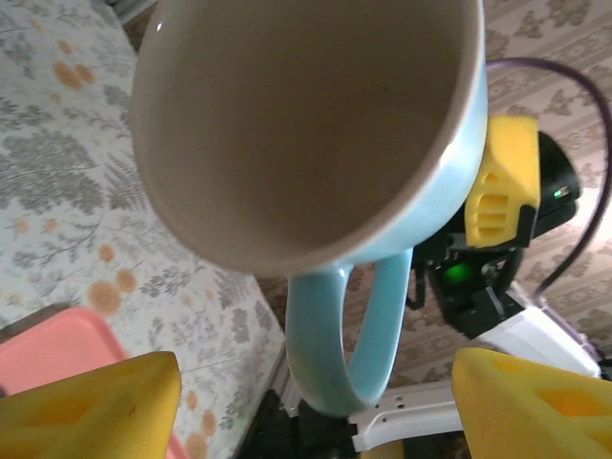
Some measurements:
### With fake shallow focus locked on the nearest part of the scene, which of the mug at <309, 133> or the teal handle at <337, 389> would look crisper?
the teal handle

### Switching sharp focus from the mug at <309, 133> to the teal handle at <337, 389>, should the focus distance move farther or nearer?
nearer

